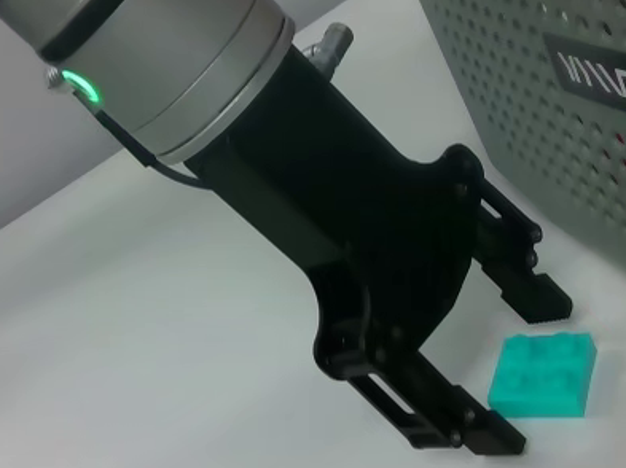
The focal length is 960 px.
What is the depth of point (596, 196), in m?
0.341
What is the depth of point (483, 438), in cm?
31.6
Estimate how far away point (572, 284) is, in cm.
37.9
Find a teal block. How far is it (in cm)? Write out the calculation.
Location: (542, 373)
Edges: (493, 377), (589, 374)
Span in the image = sqrt((589 - 493)^2 + (377 - 374)^2) = 96 px
Real span: about 3.2 cm
Depth = focal length * real span / span in the image = 960 * 3.2 / 96 = 32.0 cm
